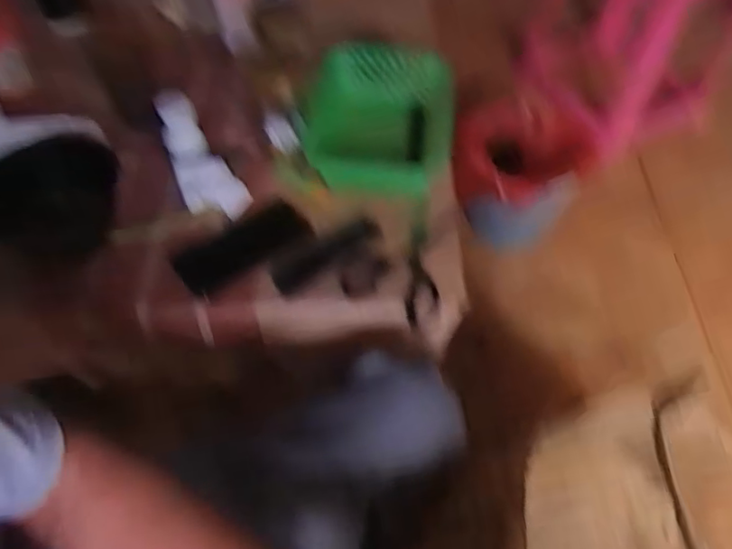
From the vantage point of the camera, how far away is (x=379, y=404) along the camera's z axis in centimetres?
54.7

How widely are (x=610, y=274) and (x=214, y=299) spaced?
2.808ft

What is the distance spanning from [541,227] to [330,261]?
713 millimetres

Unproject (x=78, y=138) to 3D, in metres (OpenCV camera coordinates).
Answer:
(-0.362, -0.171, 0.729)

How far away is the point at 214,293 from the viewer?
673 mm

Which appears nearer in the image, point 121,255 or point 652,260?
point 121,255

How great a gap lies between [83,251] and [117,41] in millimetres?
452

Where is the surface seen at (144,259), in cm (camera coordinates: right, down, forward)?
(-27.5, -1.9, 72.2)

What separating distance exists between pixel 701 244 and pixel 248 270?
96.2 centimetres

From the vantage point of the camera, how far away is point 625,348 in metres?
1.175

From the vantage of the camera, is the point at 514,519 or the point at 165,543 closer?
the point at 165,543

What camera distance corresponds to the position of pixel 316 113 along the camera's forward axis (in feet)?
2.587

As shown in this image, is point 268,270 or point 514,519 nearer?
point 514,519

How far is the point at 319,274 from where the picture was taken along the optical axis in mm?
681

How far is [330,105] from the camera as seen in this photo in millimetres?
814

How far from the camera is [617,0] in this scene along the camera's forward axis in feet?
4.710

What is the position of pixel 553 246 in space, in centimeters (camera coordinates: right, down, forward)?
(40.1, -6.1, 123.9)

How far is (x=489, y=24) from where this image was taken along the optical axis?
1.493 metres

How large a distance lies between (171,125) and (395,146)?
0.926 ft

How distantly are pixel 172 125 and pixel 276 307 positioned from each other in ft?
0.877

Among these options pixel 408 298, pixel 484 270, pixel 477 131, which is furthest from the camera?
pixel 484 270

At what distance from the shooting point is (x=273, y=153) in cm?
76.9

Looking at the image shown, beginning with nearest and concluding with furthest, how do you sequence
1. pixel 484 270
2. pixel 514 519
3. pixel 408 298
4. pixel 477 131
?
pixel 514 519, pixel 408 298, pixel 477 131, pixel 484 270
